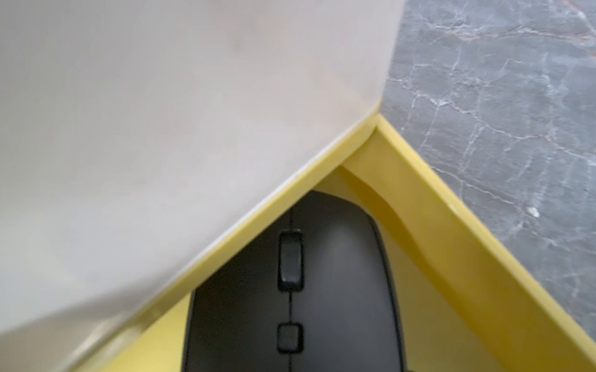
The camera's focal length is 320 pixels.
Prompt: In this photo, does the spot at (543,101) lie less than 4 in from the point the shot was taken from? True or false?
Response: false

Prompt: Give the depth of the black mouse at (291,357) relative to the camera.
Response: approximately 3.0 in

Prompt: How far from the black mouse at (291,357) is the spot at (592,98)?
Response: approximately 6.8 in

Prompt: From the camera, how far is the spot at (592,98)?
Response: approximately 6.0 in

